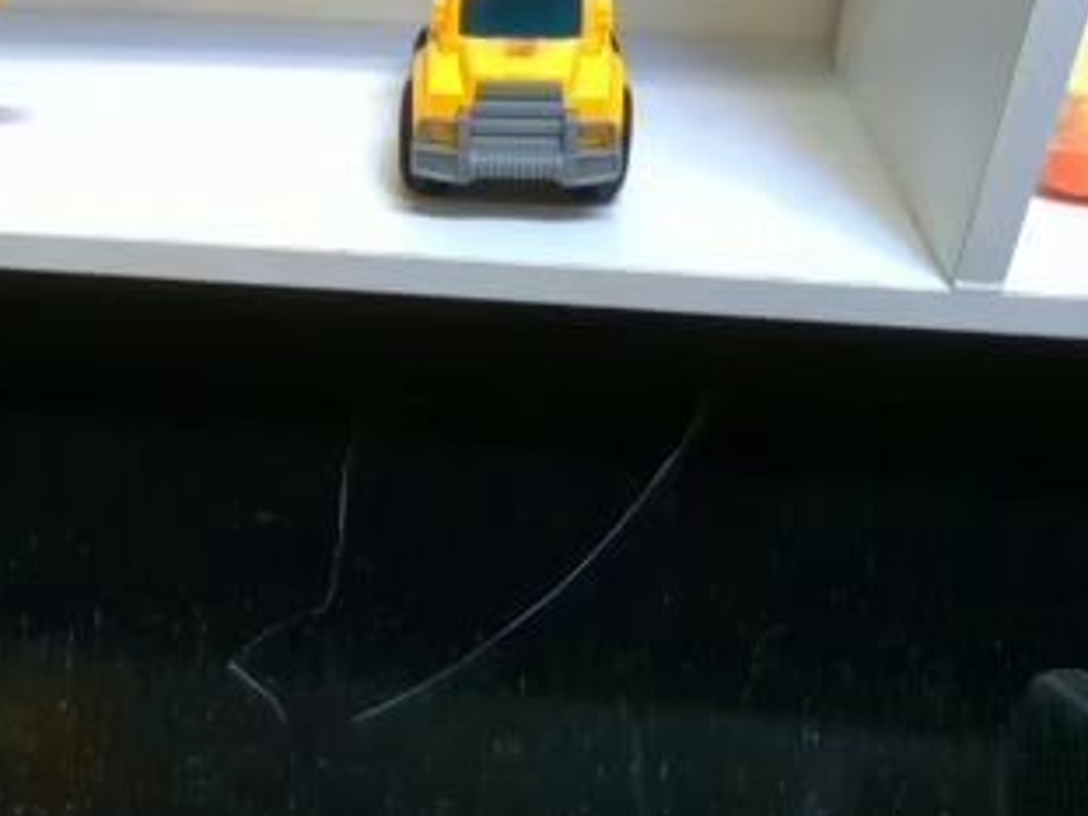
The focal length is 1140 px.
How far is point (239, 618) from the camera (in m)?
0.315
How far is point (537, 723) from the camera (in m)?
0.284
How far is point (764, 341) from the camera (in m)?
0.428
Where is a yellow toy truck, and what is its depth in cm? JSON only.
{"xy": [519, 92], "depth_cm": 29.0}
